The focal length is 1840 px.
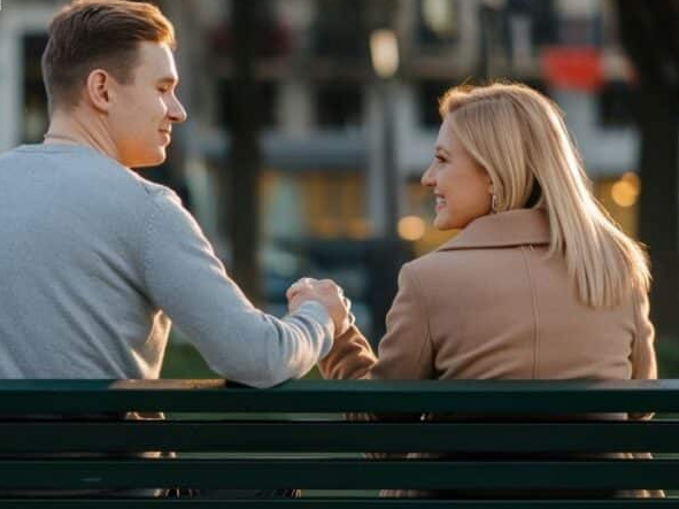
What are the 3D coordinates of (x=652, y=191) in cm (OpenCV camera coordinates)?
(302, -61, 1790)

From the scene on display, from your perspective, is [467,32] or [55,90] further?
[467,32]

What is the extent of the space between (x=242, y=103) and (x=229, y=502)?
864 inches

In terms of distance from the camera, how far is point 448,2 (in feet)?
169

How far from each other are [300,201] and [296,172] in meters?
0.92

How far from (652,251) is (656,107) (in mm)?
1388

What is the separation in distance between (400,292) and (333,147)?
151ft

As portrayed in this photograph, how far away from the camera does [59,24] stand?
152 inches

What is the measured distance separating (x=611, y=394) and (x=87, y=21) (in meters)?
1.32

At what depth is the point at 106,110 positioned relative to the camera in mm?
3924

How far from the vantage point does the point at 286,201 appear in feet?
168

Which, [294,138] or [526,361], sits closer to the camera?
[526,361]

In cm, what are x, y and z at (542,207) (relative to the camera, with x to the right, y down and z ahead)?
(44, -10, 400)

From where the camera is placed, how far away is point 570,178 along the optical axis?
13.1ft

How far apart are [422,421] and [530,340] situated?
0.33m

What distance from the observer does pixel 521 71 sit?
146ft

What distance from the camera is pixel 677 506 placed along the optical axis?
3696 millimetres

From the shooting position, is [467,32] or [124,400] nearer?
[124,400]

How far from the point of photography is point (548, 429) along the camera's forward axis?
12.0 ft

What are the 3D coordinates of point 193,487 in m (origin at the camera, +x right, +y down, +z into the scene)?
(-0.29, 0.47, 3.67)

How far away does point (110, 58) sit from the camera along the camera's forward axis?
387 centimetres
